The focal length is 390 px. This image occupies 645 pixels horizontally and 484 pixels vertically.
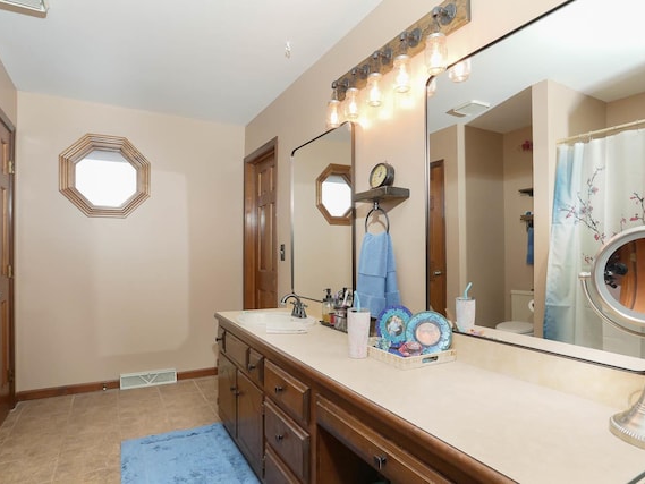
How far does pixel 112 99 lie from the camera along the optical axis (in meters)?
3.46

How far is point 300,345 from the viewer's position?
1.83m

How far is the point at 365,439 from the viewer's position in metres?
1.16

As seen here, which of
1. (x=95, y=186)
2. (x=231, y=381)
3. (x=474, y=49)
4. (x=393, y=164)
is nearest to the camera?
(x=474, y=49)

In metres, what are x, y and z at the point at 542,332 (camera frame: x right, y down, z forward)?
(0.73, 0.30, 1.31)

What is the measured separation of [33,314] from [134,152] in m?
1.65

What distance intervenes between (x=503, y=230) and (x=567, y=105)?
45cm

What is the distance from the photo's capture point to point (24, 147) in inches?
130

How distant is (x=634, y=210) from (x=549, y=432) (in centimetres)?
66

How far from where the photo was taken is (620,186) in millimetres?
1132

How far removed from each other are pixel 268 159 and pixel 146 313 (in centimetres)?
188

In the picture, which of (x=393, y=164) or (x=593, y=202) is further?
(x=393, y=164)

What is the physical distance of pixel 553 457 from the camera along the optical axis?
0.82 meters

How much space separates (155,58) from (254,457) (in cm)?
261

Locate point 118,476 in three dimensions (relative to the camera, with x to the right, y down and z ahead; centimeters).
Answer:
(-113, 130, 218)

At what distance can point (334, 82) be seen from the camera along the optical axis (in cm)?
243

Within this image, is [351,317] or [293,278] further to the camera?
[293,278]

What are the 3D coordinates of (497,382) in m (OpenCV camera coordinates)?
(0.57, 0.46, 1.30)

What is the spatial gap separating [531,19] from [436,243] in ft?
2.89

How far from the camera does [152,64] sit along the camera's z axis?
111 inches

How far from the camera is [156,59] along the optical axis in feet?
9.00

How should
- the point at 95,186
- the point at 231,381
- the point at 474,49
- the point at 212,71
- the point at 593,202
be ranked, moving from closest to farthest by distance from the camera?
the point at 593,202 → the point at 474,49 → the point at 231,381 → the point at 212,71 → the point at 95,186

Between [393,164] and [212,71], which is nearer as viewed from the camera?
[393,164]
